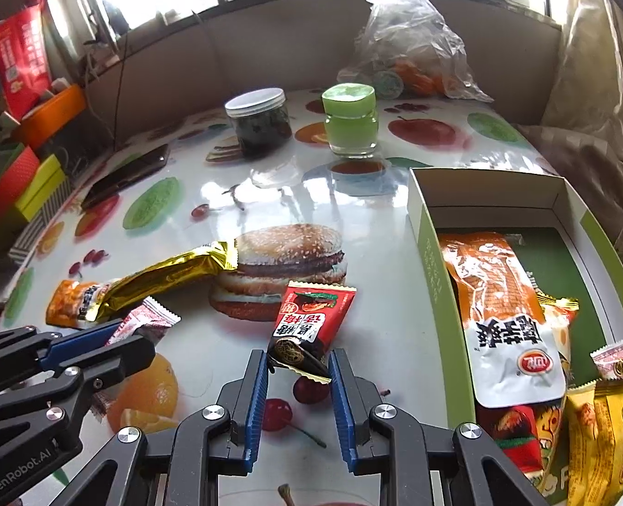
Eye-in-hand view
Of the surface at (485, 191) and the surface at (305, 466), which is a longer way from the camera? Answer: The surface at (485, 191)
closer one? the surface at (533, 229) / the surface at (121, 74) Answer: The surface at (533, 229)
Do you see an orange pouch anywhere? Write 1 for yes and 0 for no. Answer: 1
